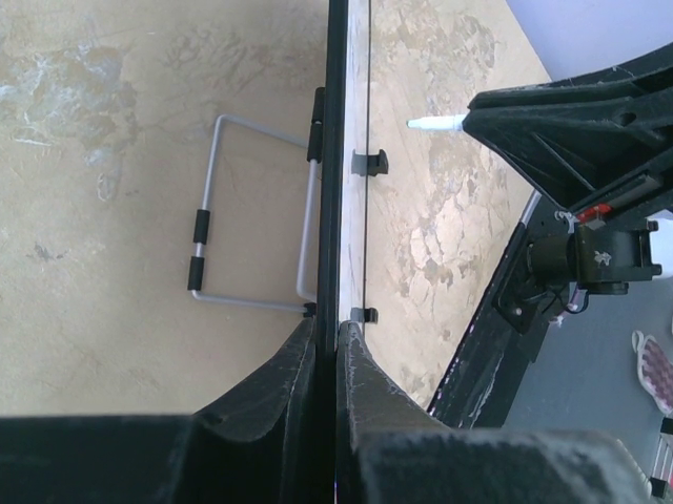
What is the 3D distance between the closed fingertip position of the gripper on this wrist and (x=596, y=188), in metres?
0.17

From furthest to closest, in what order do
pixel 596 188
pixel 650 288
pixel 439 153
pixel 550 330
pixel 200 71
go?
1. pixel 650 288
2. pixel 550 330
3. pixel 439 153
4. pixel 200 71
5. pixel 596 188

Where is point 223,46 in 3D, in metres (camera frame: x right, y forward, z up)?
(-0.096, 0.388, 0.175)

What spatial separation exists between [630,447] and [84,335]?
81.5 cm

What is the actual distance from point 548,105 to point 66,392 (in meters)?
0.34

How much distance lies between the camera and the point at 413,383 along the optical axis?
0.47 meters

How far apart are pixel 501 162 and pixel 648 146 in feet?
1.32

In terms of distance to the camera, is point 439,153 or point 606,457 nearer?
point 606,457

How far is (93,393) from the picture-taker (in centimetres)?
31.3

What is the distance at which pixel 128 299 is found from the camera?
1.085ft

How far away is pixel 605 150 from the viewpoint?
218 millimetres

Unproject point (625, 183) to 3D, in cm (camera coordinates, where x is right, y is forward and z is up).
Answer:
(14.4, 21.9, 3.4)

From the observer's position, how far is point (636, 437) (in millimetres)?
729

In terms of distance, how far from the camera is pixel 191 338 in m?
0.35

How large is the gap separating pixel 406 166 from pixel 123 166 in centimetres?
28.4

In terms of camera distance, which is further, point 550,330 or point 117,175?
point 550,330

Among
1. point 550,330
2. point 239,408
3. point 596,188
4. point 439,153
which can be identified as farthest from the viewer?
point 550,330

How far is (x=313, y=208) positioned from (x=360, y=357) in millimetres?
324

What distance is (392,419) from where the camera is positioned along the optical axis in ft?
0.24

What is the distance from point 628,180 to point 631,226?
33 millimetres

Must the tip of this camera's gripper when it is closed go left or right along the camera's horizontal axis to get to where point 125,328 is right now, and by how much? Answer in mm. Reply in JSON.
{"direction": "left", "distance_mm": 149}

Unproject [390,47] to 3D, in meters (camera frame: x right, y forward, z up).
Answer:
(0.060, 0.498, 0.226)

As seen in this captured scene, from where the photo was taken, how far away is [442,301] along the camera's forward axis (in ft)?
1.67

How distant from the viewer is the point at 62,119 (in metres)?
0.32

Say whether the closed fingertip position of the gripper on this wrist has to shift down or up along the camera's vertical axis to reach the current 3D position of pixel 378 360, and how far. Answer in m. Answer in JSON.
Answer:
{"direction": "down", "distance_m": 0.083}

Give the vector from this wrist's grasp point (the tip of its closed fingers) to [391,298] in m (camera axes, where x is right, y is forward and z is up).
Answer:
(0.060, 0.320, -0.023)

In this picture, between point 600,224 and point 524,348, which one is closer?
point 600,224
